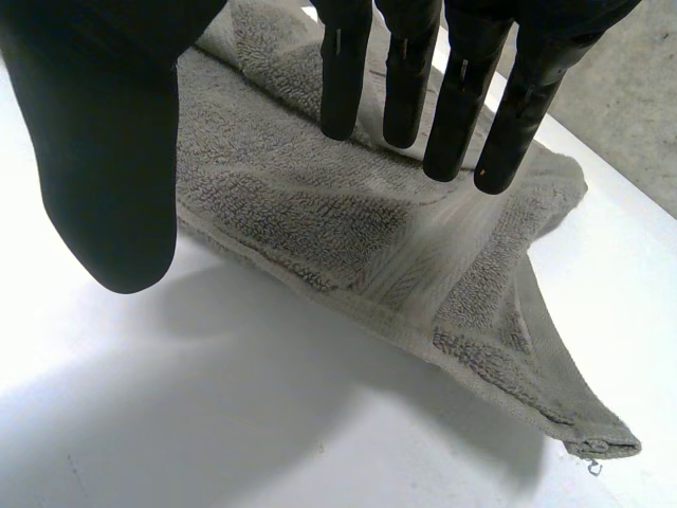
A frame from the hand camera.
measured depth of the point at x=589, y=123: 60.8 cm
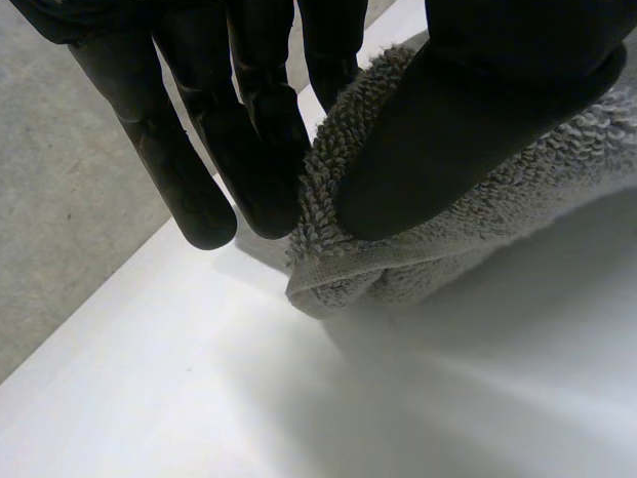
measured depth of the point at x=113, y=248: 60.1 cm
